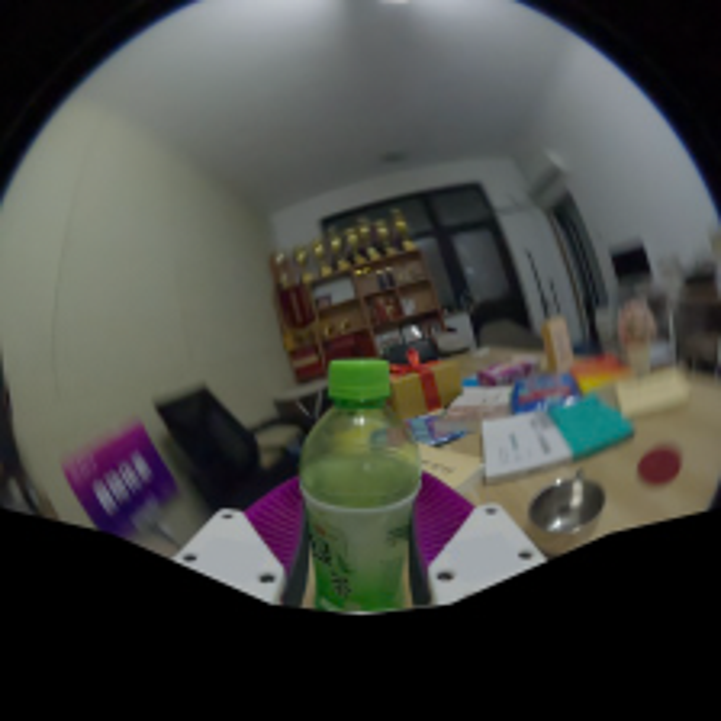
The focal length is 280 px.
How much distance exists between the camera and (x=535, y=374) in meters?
0.64

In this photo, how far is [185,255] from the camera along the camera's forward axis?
1.61 metres

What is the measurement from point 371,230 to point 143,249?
255.8cm

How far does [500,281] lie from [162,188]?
148.17 inches

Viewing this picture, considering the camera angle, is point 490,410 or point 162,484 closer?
point 490,410

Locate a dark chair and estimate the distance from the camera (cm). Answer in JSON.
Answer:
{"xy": [220, 442], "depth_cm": 119.2}

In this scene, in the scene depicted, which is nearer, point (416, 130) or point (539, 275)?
point (416, 130)

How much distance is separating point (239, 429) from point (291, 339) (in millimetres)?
1935

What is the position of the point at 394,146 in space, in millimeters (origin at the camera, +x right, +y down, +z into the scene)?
(357, -2373, 2454)

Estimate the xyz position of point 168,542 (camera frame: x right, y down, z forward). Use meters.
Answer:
(-0.871, 0.826, 0.805)

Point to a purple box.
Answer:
[120, 477]

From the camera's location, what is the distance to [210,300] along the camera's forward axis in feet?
6.20

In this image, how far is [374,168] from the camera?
9.539ft

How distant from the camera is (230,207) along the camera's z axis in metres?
2.33

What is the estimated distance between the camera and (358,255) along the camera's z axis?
3094 millimetres

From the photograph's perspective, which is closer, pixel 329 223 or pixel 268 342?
pixel 268 342

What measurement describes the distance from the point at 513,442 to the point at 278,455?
142.6cm

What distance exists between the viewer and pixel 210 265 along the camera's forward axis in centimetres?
194.3

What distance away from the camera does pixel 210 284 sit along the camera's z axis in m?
1.91
